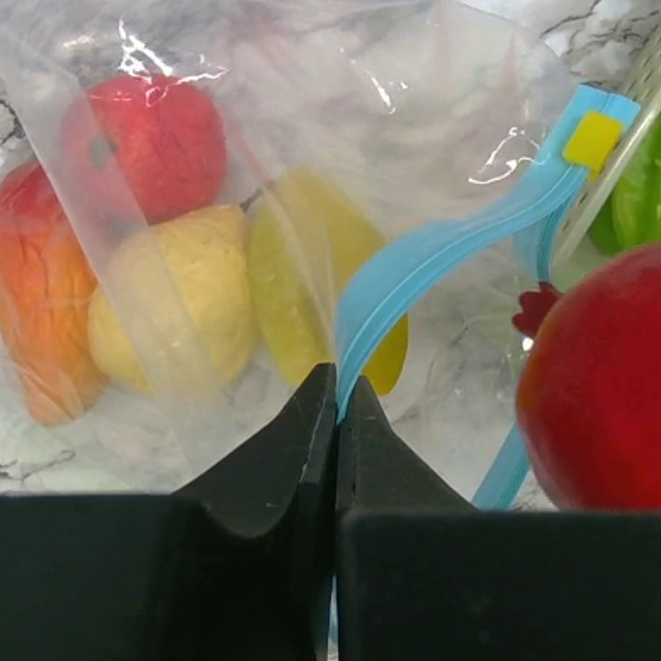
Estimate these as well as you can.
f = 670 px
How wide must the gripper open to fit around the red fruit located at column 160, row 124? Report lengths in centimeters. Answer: 6.9 cm
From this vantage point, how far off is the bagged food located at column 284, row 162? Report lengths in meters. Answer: 0.329 m
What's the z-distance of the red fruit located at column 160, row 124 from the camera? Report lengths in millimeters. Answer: 286 mm
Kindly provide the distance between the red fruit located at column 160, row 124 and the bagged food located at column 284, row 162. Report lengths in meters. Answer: 0.065 m
